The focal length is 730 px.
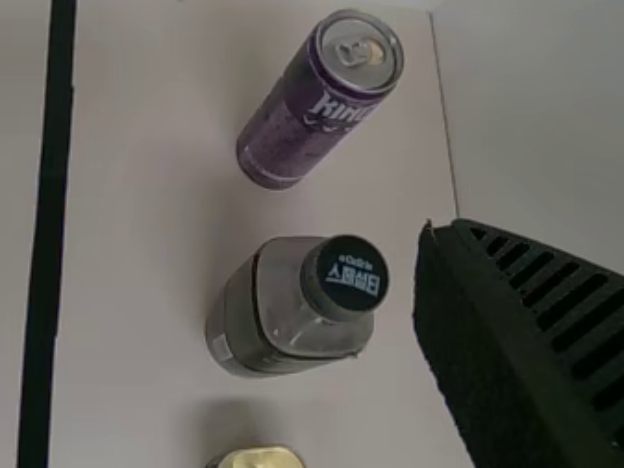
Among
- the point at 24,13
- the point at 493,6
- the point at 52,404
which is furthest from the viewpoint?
the point at 493,6

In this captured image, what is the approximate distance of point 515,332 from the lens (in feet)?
0.280

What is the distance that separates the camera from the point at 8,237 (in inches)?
17.80

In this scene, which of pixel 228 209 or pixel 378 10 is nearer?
pixel 228 209

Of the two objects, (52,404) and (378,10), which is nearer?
(52,404)

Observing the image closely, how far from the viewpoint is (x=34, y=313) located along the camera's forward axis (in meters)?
0.445

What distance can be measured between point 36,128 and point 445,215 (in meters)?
0.317

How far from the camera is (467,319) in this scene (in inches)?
3.67

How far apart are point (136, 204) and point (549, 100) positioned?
289 mm

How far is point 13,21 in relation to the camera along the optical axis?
0.497 m

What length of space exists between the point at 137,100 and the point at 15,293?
0.164m

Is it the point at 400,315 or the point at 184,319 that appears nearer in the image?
the point at 184,319

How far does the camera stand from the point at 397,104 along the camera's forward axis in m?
0.603

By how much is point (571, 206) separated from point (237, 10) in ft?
0.946

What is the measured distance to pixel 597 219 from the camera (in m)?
0.467

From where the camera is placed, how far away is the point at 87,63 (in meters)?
0.510

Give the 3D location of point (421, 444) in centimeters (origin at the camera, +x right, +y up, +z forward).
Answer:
(7.3, -14.5, 52.0)

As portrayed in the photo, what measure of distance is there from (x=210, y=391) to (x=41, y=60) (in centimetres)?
26.0

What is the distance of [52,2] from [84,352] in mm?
259

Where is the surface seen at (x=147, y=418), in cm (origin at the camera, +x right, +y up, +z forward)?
(-10.4, -11.6, 45.4)

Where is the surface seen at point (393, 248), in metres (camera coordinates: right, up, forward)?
(0.059, -0.011, 0.559)

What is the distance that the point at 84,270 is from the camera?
46.5 centimetres

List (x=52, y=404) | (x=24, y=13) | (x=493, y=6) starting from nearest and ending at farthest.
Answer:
(x=52, y=404)
(x=24, y=13)
(x=493, y=6)
